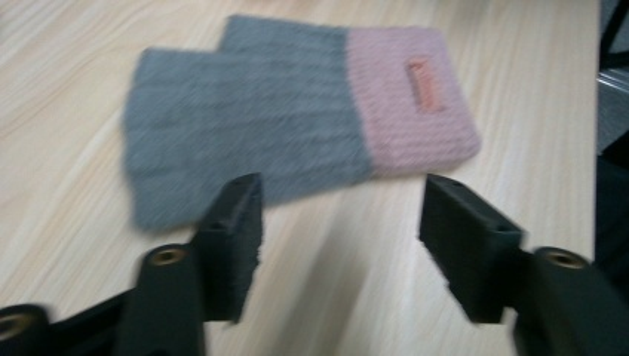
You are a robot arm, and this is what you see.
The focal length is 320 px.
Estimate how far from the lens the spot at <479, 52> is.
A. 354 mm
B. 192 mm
B
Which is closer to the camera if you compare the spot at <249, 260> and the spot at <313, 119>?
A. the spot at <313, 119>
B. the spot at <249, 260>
B
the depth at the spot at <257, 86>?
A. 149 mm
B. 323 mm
A
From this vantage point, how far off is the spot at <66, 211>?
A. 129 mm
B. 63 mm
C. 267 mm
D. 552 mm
A
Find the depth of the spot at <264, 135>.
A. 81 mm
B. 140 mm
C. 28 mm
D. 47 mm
B
